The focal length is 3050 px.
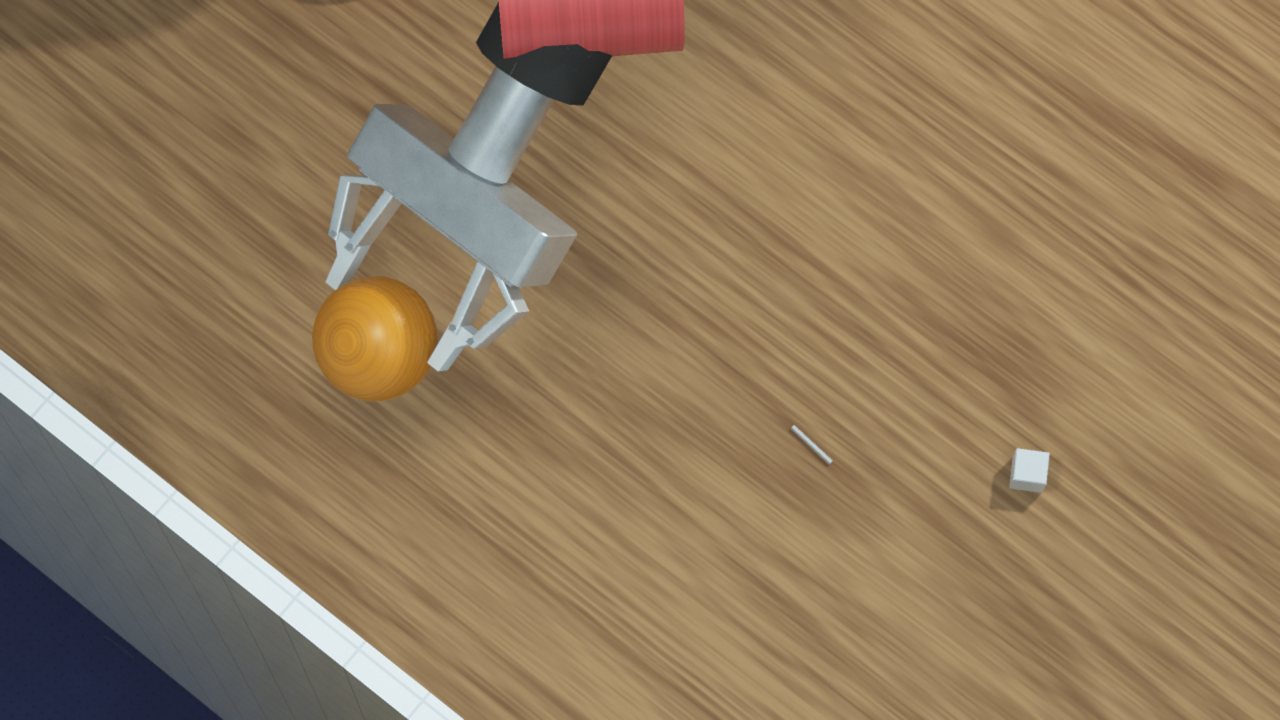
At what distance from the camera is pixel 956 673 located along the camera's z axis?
209.0 centimetres

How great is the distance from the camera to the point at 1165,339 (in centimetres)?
216.5

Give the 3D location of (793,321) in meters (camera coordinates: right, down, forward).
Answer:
(0.109, -0.027, 2.168)

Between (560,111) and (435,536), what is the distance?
330 millimetres

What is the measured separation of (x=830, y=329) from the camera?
2166 millimetres

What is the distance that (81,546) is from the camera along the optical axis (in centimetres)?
228.5

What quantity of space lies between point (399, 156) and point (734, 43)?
417 millimetres

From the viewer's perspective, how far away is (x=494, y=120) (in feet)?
6.122

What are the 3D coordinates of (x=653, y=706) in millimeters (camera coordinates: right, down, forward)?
(9, 236, 2081)

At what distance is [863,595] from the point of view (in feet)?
6.910

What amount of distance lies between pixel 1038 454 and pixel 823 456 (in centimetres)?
14.9

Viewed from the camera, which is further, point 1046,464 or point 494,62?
point 1046,464

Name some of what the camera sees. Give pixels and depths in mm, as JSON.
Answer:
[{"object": "block", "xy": [1029, 470], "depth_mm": 2111}]

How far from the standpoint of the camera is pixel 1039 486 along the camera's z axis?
211.5cm

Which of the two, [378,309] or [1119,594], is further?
[1119,594]

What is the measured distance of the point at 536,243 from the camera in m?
1.857

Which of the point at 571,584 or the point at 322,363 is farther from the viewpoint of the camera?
the point at 571,584

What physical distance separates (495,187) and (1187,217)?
57.4 cm
